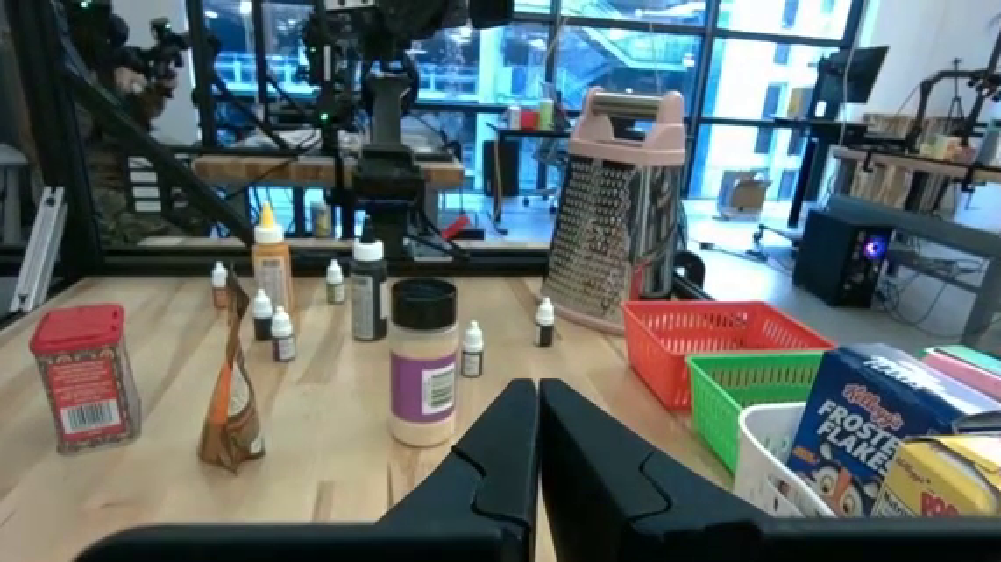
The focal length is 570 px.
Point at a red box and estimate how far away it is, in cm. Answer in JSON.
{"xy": [79, 349], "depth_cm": 35.1}
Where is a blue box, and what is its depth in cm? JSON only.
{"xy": [886, 400], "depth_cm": 24.7}
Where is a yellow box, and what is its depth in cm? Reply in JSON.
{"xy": [975, 475], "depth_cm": 18.6}
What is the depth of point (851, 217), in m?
2.999
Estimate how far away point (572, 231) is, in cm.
64.4
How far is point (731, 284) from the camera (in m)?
3.231
